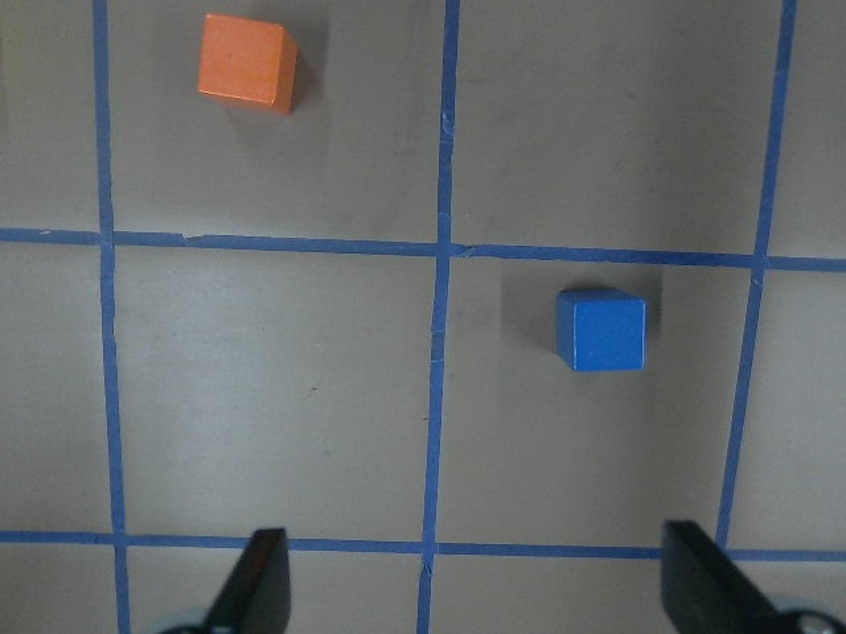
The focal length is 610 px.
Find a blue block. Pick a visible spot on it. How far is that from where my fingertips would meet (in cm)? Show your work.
Where the fingertips would meet: pixel (470, 538), depth ≈ 16.0 cm
Blue block: pixel (600, 322), depth ≈ 41.1 cm
Ahead = object depth - fingertip depth = 41.1 - 16.0 = 25.1 cm
Right of the fingertips ≈ 10.5 cm
Down from the fingertips ≈ -5.4 cm
Distance = sqrt(ahead^2 + right^2 + down^2) = sqrt(25.1^2 + 10.5^2 + (-5.4)^2) = 27.7 cm
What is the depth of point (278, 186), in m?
0.44
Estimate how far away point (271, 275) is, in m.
0.45
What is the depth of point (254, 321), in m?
0.46
